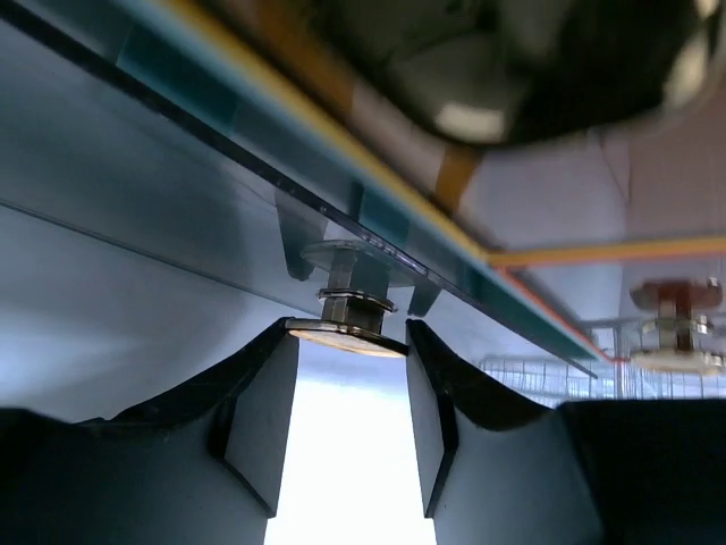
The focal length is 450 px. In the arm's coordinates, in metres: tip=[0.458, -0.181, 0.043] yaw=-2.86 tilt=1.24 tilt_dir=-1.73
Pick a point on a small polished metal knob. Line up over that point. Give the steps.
Small polished metal knob: pixel (344, 304)
Where the gripper would land: (348, 327)
Offset right in the image ~ -0.024 m
Offset up in the image ~ 0.005 m
Image right, in the arm's axes = (cos(yaw), sin(yaw)) = (cos(-2.86), sin(-2.86)) = (-0.961, -0.278)
Image up, in the arm's axes = (-sin(yaw), cos(yaw)) = (0.278, -0.961)
Move = offset right * image right + offset up * image up = -0.024 * (-0.961, -0.278) + 0.005 * (0.278, -0.961) = (0.024, 0.002) m
Target = tip + move = (0.458, -0.181) + (0.024, 0.002) = (0.482, -0.179) m
Length of the move = sqrt(0.024**2 + 0.002**2) = 0.024 m
Lined up to begin with (within 0.02 m)? 0.024 >= 0.02, so no
